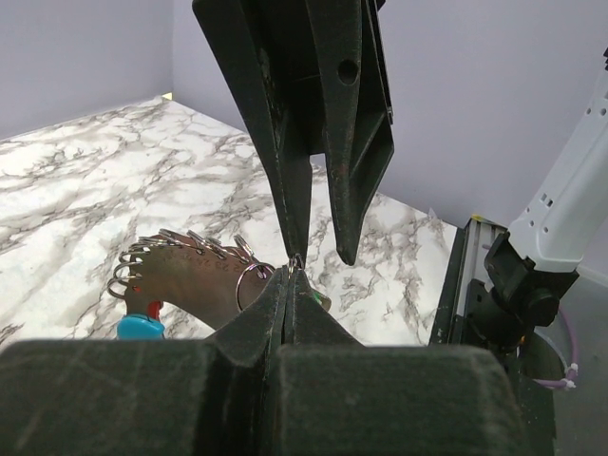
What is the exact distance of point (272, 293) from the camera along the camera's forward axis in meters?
0.116

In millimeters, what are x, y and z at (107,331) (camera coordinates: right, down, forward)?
(-203, 101, 376)

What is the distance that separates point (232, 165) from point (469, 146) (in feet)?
1.439

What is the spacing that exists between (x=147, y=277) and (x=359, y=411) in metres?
0.171

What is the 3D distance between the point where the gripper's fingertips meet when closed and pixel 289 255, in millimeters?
23

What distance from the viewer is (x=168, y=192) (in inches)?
22.79

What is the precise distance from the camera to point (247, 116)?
0.166 metres

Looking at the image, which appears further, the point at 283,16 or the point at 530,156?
the point at 530,156

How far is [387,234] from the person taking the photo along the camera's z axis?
631mm

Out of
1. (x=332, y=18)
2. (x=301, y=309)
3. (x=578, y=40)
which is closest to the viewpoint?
(x=301, y=309)

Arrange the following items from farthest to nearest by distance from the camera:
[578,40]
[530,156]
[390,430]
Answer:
[530,156] → [578,40] → [390,430]

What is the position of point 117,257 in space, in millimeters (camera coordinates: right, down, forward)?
(-231, 31, 452)

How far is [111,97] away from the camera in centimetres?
75.1

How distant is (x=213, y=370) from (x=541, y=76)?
0.714 meters

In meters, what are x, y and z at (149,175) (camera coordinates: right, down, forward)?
(-0.255, -0.093, 0.601)

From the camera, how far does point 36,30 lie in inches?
22.51

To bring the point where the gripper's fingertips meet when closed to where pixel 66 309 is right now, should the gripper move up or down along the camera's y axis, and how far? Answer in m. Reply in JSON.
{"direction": "down", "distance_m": 0.061}

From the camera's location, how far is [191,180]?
0.620 metres

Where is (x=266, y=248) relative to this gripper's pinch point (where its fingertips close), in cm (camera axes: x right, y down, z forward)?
(-5.1, 0.4, 38.2)

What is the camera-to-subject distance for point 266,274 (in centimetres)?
16.0

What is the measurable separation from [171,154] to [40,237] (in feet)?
0.901

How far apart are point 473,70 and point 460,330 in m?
0.426

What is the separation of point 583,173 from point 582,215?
43 millimetres

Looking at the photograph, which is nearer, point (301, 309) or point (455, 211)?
point (301, 309)

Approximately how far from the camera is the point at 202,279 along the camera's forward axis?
172 millimetres

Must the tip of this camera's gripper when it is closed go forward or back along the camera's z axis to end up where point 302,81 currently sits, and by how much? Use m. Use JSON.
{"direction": "forward", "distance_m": 0.033}
